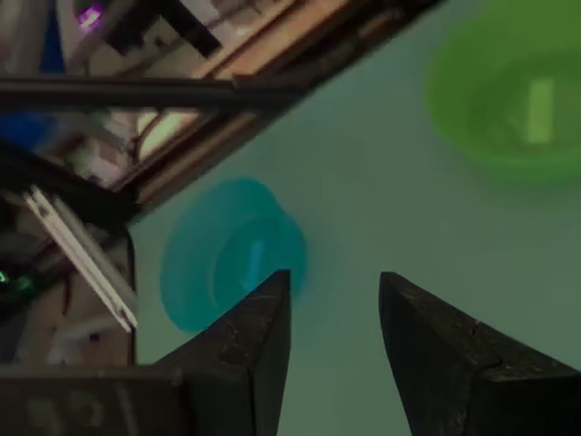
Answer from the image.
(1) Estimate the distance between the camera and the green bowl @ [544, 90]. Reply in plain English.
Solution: From where the picture was taken, the green bowl @ [544, 90] is about 24 cm away.
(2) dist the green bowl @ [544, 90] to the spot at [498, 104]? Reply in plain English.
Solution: The green bowl @ [544, 90] and the spot at [498, 104] are 3 cm apart.
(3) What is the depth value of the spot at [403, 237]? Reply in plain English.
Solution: The z-distance from the camera to the spot at [403, 237] is 26 cm.
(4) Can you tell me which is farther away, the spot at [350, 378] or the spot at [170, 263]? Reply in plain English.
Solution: Given the spot at [350, 378] and the spot at [170, 263], the farther one from the lens is the spot at [170, 263].
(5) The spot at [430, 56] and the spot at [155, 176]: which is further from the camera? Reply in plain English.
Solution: Of the spot at [430, 56] and the spot at [155, 176], the one with the larger depth is the spot at [155, 176].
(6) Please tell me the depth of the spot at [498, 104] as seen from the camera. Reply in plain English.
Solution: The depth of the spot at [498, 104] is 25 cm.
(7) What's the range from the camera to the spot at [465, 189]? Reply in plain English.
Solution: The scene depth at the spot at [465, 189] is 25 cm.
